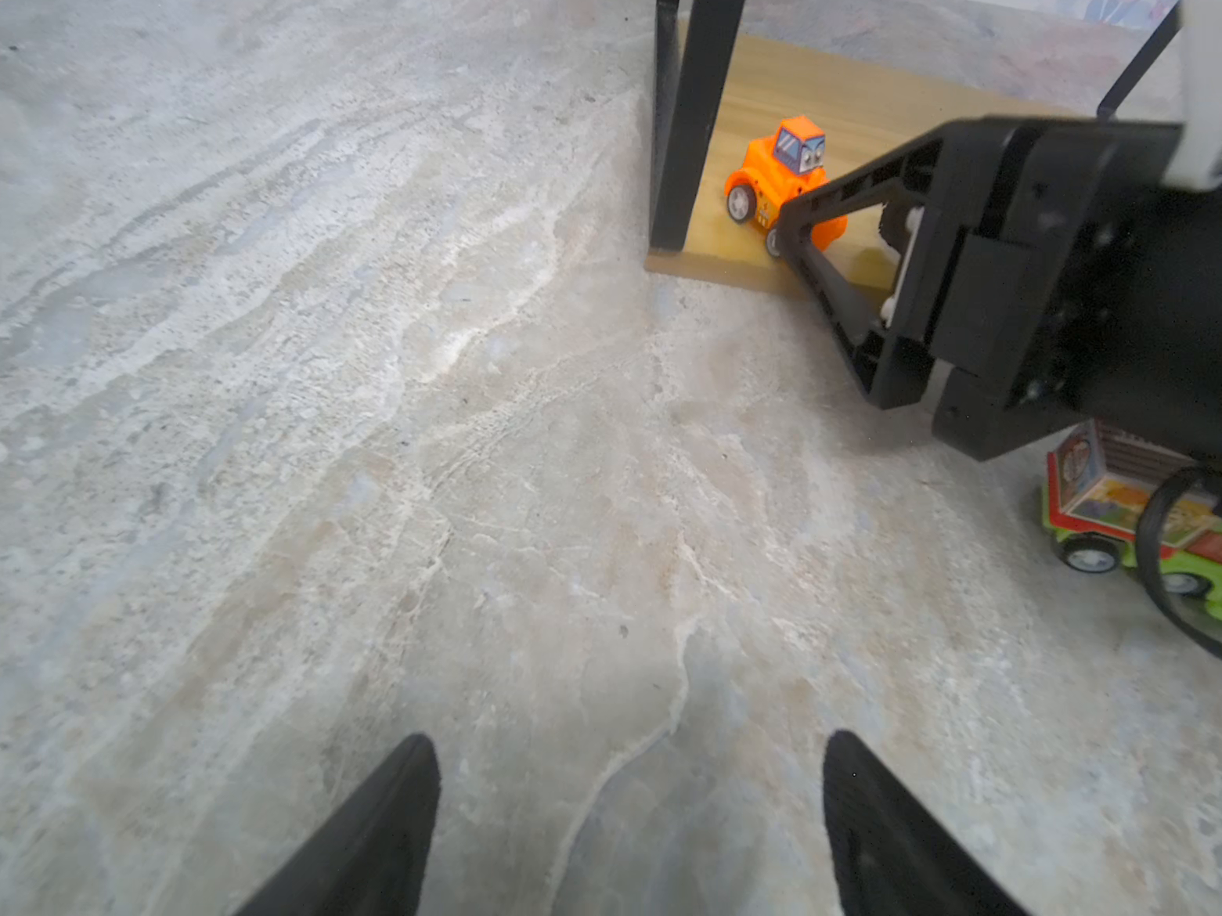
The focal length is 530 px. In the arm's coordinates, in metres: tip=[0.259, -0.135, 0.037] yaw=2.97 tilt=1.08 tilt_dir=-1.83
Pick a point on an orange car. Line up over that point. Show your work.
Orange car: at (780, 170)
Where the gripper would land: (607, 778)
Gap right in the image: about 0.058 m
Gap up in the image: about 0.183 m
Image right, in the arm's axes = (cos(yaw), sin(yaw)) = (cos(2.97), sin(2.97)) = (-0.985, 0.171)
Image up, in the arm's axes = (-sin(yaw), cos(yaw)) = (-0.171, -0.985)
Move = gap right * image right + gap up * image up = 0.058 * (-0.985, 0.171) + 0.183 * (-0.171, -0.985) = (-0.088, -0.170) m
New position = tip + move = (0.259, -0.135) + (-0.088, -0.170) = (0.171, -0.305) m
Length of the move = sqrt((-0.088)^2 + (-0.170)^2) = 0.191 m
Lined up before moving (within 0.02 m)? 0.191 >= 0.02, so no
